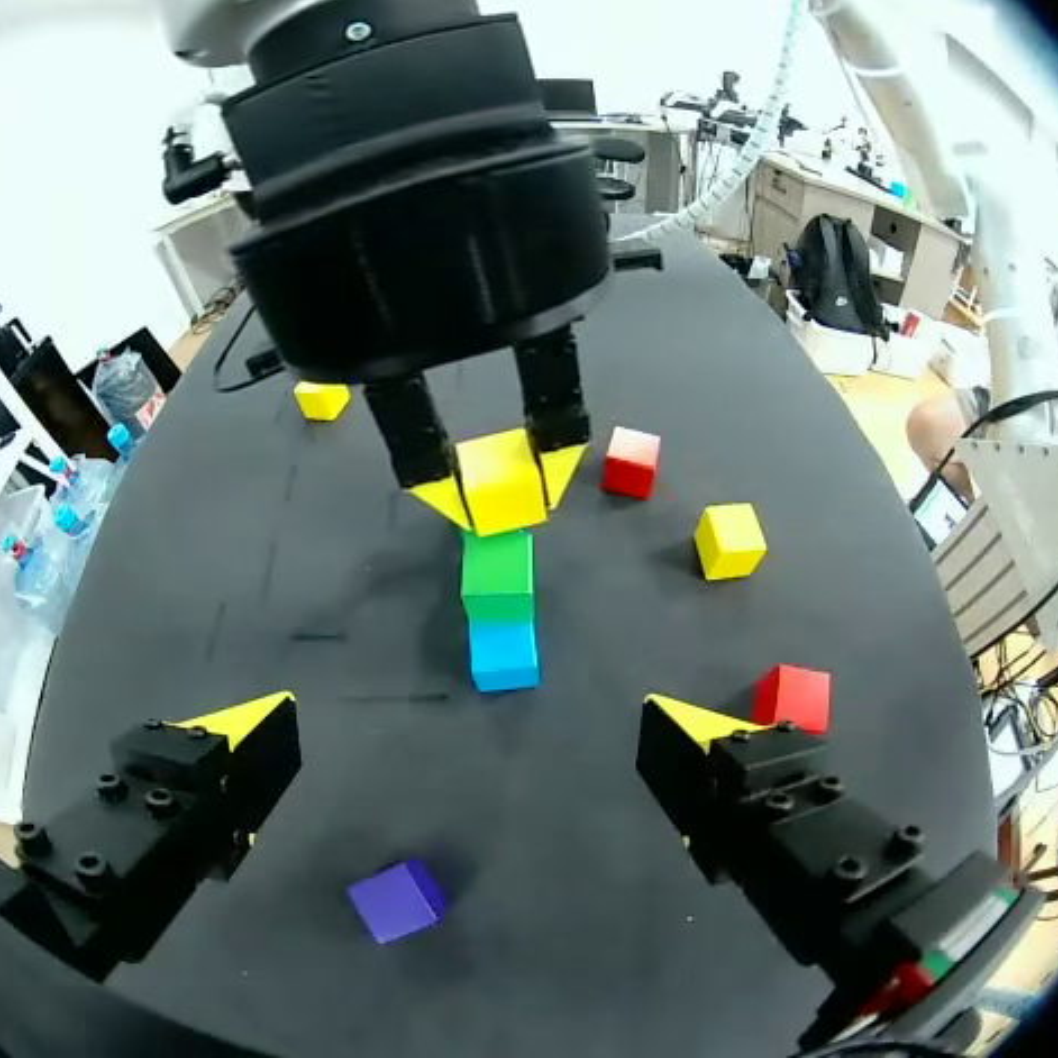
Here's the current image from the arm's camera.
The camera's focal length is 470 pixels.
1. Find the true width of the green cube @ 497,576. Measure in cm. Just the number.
2.9
